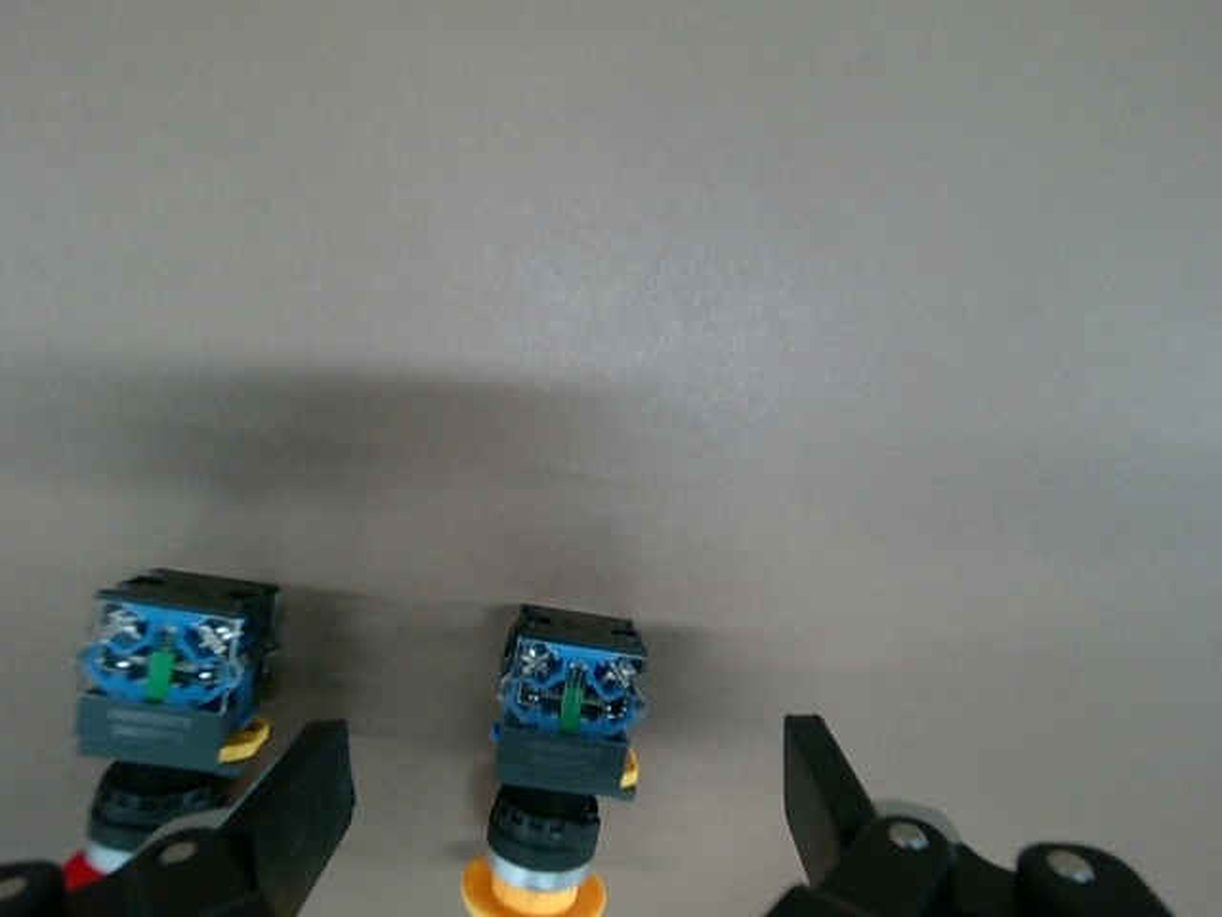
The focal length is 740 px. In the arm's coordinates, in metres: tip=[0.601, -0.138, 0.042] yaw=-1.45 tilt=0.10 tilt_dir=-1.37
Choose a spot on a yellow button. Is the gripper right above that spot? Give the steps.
Yellow button: at (564, 736)
Going straight down, the gripper lands at: (562, 693)
Gap right in the picture ≈ 0.001 m
Gap up in the picture ≈ -0.011 m
Picture right, in the arm's axes = (cos(yaw), sin(yaw)) = (cos(-1.45), sin(-1.45)) = (0.121, -0.993)
Picture up, in the arm's axes = (-sin(yaw), cos(yaw)) = (0.993, 0.121)
Move = gap right × picture right + gap up × picture up = 0.001 × (0.121, -0.993) + (-0.011) × (0.993, 0.121) = (-0.011, -0.002) m
Goal = tip + move = (0.601, -0.138) + (-0.011, -0.002) = (0.590, -0.140) m
Distance to move = √((-0.011)² + (-0.002)²) = 0.011 m
Lined up (within 0.02 m)? 0.011 < 0.02, so yes
